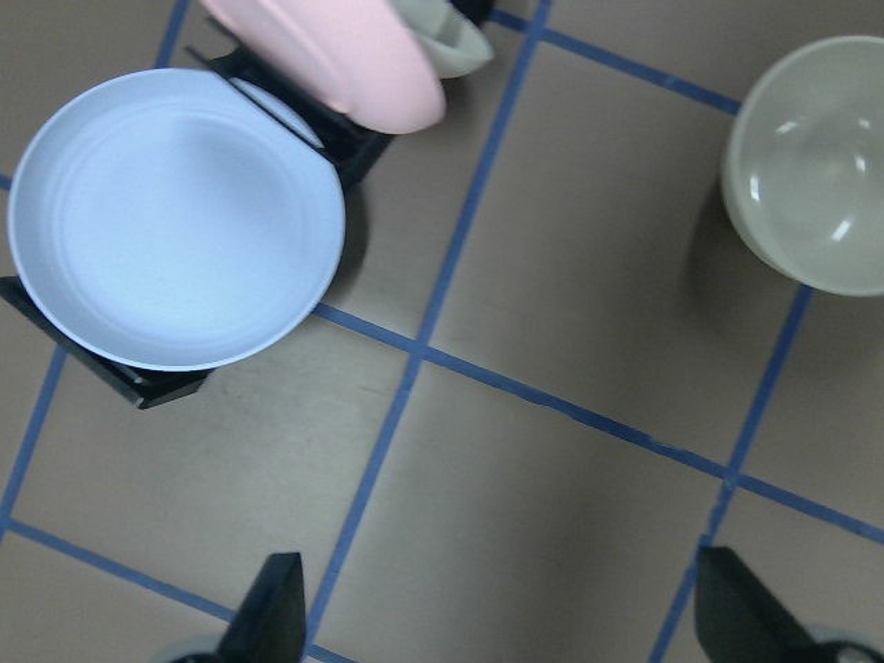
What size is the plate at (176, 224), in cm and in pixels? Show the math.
Real size ~ 20.5 cm
Edges: (43, 128), (296, 325)
Size in pixels = sqrt((296 - 43)**2 + (325 - 128)**2) = 321 px
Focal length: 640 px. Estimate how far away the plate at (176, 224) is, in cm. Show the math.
Depth = focal length * real size / size in pixels = 640 * 20.5 / 321 = 40.9 cm
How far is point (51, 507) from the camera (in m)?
0.478
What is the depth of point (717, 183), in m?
0.450
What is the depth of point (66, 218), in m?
0.429
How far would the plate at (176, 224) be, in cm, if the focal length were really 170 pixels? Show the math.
Depth = focal length * real size / size in pixels = 170 * 20.5 / 321 = 10.9 cm
